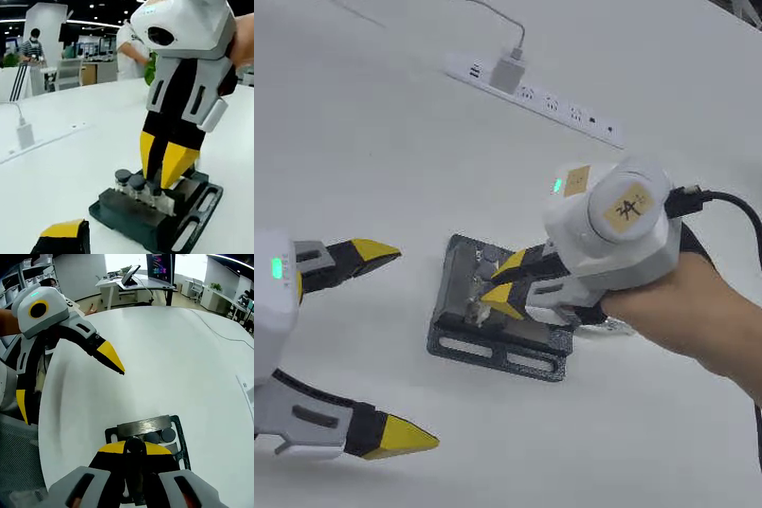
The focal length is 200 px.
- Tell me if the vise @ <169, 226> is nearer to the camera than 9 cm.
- No
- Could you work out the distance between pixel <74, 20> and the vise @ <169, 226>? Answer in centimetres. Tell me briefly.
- Pixel <74, 20> and the vise @ <169, 226> are 693.0 cm apart.
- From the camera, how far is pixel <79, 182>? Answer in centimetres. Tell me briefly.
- The depth of pixel <79, 182> is 31.9 cm.
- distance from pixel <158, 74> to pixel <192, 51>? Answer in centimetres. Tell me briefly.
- Pixel <192, 51> lies at a distance from pixel <158, 74> of about 5.4 cm.
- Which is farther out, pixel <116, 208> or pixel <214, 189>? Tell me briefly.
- Of pixel <116, 208> and pixel <214, 189>, the one farther from the camera is pixel <214, 189>.
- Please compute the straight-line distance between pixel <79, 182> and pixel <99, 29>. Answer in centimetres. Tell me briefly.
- Going straight from pixel <79, 182> to pixel <99, 29> covers 681.9 cm.
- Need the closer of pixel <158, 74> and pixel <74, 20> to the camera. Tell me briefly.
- In the depth comparison of pixel <158, 74> and pixel <74, 20>, the closer one is pixel <158, 74>.
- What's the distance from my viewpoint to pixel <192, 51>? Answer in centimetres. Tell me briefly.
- In this image, the depth of pixel <192, 51> is roughly 15.9 cm.
